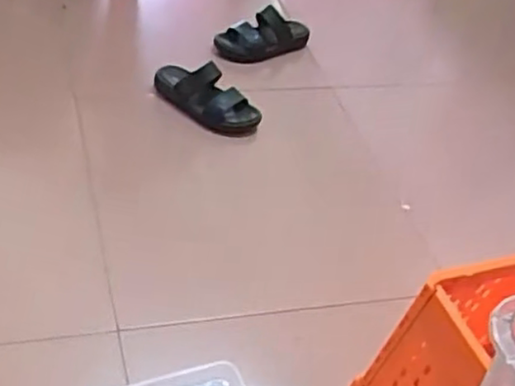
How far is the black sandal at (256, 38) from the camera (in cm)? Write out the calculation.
Opposite edges: (218, 54), (306, 27)
Physical span ≈ 22.3 cm
Apparent span = √((306 − 218)² + (54 − 27)²) = 92 px
Focal length ≈ 660 px
Distance = focal length × physical span / apparent span = 660 × 22.3 / 92 = 160.0 cm
